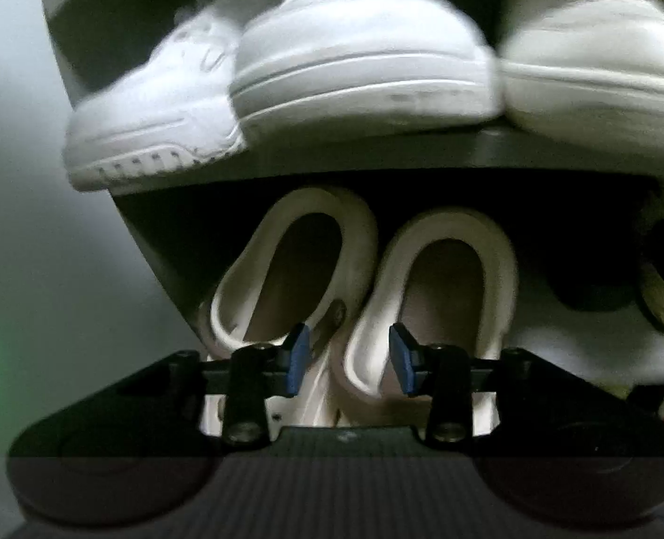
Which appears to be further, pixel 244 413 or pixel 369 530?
pixel 244 413

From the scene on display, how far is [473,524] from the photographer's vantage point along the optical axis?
0.04 metres

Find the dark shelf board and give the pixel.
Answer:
(437, 154)

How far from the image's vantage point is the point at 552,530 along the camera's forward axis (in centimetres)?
3.3

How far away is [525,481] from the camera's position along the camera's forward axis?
0.04 meters

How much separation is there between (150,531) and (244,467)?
0.02 m

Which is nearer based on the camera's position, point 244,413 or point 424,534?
point 424,534

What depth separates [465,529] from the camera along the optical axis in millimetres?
38

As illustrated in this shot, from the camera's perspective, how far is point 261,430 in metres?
0.06

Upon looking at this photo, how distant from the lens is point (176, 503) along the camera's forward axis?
42 millimetres

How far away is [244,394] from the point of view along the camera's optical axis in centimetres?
7.6

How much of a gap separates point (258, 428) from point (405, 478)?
0.03 metres

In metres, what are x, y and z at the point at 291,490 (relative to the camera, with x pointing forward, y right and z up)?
(0.048, -0.007, -0.035)

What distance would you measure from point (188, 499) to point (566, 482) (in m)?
0.06

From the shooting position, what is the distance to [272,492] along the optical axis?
4.7cm

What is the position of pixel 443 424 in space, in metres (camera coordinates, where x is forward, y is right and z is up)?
(0.062, 0.022, -0.031)

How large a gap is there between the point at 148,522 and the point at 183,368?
0.166 ft
